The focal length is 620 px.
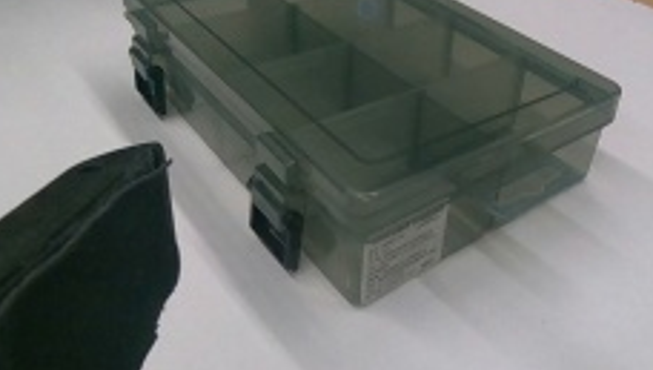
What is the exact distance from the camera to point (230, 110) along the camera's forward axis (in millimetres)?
235

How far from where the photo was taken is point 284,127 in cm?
20.6

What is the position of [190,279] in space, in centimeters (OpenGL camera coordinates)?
(-4.5, -3.1, -22.3)

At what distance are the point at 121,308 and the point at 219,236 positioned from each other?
160mm

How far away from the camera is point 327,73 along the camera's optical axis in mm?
273

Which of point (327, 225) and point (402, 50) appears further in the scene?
point (402, 50)

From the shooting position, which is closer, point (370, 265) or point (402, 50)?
point (370, 265)

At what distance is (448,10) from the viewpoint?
30.2 cm

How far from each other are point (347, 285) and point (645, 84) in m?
0.230

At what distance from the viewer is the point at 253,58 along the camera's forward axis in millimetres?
308

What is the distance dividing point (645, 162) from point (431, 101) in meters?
0.118

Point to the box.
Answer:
(362, 104)

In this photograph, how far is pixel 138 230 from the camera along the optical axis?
8.1 centimetres

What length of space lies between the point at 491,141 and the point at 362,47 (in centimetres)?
9.8

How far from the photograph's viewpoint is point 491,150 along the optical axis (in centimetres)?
20.2

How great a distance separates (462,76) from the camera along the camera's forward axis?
25.2 centimetres

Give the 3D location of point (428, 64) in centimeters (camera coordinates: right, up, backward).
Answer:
(5.1, 6.1, -30.7)
